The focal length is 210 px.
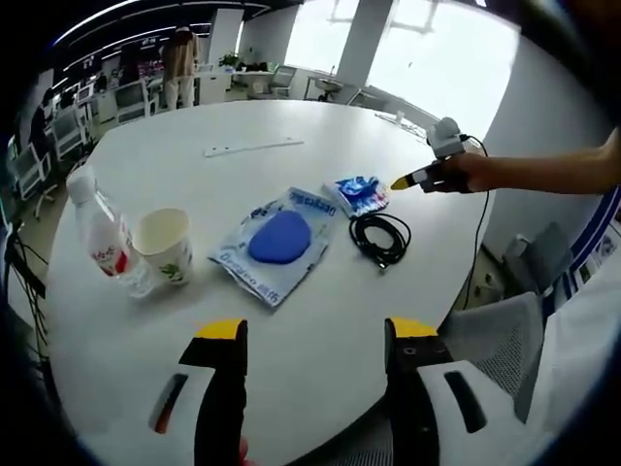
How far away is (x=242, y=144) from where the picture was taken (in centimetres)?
49.8

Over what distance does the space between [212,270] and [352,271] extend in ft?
0.654

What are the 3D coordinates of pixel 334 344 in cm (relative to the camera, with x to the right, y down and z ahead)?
(2.1, 13.3, 21.6)

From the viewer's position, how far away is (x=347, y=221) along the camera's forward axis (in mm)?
372

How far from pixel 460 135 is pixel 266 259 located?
1.316 feet

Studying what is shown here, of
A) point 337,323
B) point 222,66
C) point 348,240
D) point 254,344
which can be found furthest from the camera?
point 222,66

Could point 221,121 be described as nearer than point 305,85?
Yes

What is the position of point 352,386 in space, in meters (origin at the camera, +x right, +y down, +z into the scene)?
(0.041, 0.176, 0.181)

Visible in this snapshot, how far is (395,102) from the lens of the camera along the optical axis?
2105mm

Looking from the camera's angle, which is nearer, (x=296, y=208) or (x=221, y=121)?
(x=296, y=208)

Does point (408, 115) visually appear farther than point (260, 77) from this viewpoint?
No

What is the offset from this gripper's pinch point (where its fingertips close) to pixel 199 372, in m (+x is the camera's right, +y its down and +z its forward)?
(-0.043, 0.005, -0.068)

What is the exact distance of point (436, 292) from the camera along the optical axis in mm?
300

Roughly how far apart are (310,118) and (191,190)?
646 mm

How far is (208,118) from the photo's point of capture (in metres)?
0.610

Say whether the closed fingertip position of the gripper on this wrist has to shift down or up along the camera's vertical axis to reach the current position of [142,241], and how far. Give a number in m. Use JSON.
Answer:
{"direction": "up", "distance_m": 0.040}

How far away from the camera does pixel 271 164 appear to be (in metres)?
0.450

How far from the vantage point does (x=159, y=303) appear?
188mm

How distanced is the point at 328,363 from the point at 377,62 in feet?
10.408

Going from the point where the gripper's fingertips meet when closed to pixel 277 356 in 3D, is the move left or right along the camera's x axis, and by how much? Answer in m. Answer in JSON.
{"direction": "left", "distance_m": 0.040}

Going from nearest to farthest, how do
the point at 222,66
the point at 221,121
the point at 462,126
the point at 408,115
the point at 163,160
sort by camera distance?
the point at 163,160 < the point at 221,121 < the point at 462,126 < the point at 408,115 < the point at 222,66

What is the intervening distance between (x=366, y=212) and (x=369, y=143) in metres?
0.463

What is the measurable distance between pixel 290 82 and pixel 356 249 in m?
3.017

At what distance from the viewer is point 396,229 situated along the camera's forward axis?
0.375 meters

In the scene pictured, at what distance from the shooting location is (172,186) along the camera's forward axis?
329 mm

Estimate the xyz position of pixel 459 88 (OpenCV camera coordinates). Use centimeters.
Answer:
(162.4, -162.0, 146.4)

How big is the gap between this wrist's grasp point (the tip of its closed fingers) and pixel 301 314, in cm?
12.2
